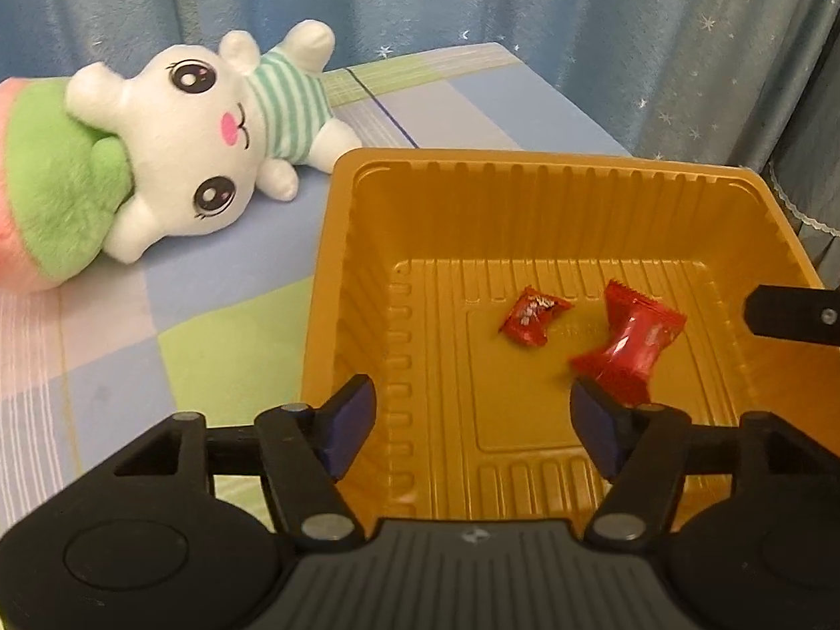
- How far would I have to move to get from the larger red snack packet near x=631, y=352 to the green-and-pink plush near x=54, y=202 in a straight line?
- roughly 324 millimetres
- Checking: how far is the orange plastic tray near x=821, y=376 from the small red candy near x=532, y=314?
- roughly 170 millimetres
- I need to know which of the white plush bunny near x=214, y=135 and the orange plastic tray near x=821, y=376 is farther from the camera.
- the white plush bunny
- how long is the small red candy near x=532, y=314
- roughly 33 millimetres
